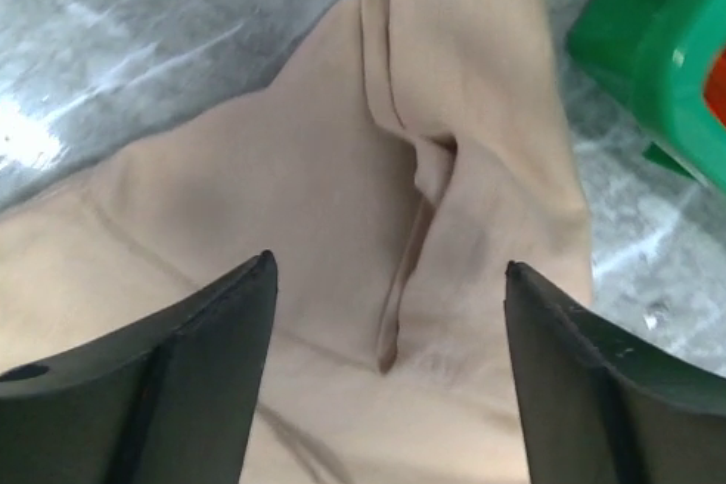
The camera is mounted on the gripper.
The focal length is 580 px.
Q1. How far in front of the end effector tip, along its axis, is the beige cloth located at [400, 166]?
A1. Still 4.2 cm.

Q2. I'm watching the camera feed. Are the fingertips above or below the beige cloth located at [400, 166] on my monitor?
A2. The fingertips appear below the beige cloth located at [400, 166] in the image.

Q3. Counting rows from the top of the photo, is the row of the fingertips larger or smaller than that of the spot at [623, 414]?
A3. The row number is smaller for the fingertips.

